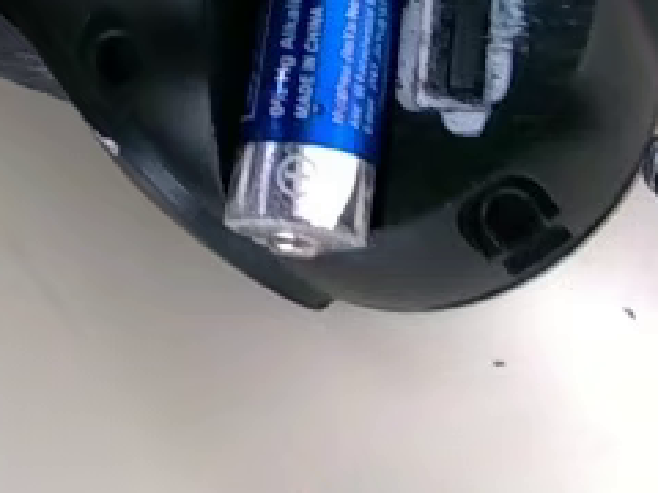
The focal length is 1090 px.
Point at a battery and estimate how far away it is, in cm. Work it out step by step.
Location: (322, 72)
Opposite edges: (256, 58), (387, 74)
Span in the image = sqrt((387 - 256)^2 + (74 - 58)^2) = 132 px
True span: about 1.4 cm
Depth = focal length * true span / span in the image = 1090 * 1.4 / 132 = 11.6 cm
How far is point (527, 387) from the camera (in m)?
0.133
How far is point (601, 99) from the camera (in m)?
0.112
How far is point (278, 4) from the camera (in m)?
0.119
